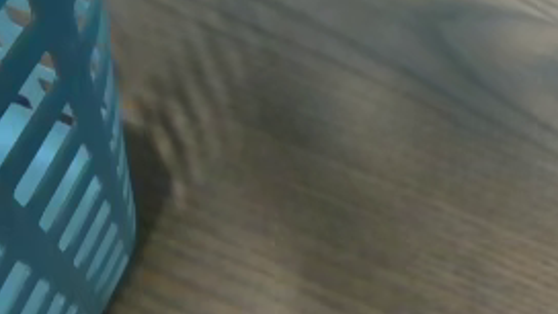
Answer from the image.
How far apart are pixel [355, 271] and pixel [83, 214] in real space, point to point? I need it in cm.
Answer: ~15.1cm
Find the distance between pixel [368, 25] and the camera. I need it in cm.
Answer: ~40.8cm
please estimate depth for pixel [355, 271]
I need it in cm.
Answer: ~35.0cm
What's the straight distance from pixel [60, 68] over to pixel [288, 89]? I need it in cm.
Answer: ~21.2cm
